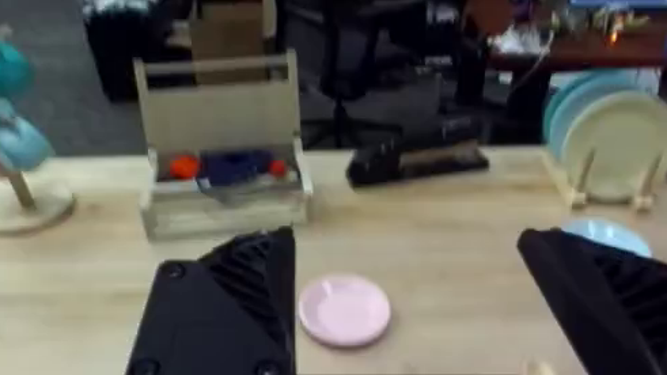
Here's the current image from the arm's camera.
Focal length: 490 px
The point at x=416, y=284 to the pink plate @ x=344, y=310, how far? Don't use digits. three inches
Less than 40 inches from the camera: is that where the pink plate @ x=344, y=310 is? yes
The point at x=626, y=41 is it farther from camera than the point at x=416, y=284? yes
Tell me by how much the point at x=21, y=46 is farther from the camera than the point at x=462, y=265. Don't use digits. one hundred forty-eight inches
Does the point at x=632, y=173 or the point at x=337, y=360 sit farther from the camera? the point at x=632, y=173
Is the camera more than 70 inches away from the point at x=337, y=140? yes
